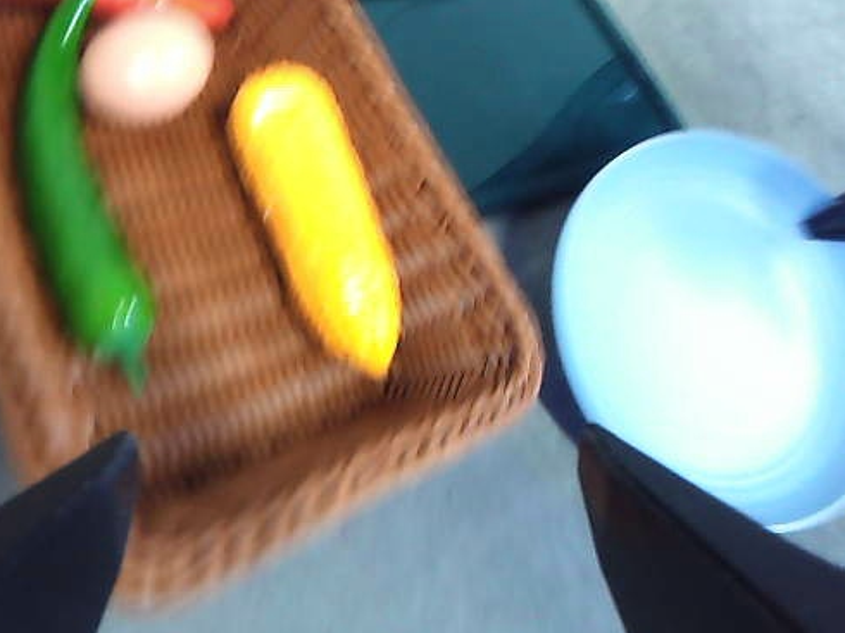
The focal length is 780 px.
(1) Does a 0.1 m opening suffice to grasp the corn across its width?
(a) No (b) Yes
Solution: (b) Yes
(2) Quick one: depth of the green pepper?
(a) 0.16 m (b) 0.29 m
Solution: (b) 0.29 m
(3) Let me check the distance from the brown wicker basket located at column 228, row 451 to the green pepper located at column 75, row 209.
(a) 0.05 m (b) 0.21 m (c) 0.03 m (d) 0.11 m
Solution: (d) 0.11 m
